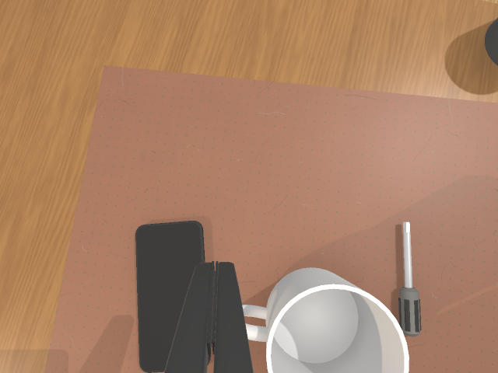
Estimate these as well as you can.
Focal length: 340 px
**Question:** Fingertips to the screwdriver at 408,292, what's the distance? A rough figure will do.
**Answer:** The fingertips are 0.23 metres from the screwdriver at 408,292.

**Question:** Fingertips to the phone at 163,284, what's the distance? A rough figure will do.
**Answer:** The fingertips are 0.20 metres from the phone at 163,284.

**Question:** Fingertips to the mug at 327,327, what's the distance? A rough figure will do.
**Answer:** The fingertips are 0.21 metres from the mug at 327,327.

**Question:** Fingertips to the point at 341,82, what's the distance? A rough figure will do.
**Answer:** The fingertips are 0.28 metres from the point at 341,82.

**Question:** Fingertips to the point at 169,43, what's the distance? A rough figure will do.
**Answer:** The fingertips are 0.31 metres from the point at 169,43.

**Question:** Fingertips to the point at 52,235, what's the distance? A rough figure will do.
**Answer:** The fingertips are 0.27 metres from the point at 52,235.

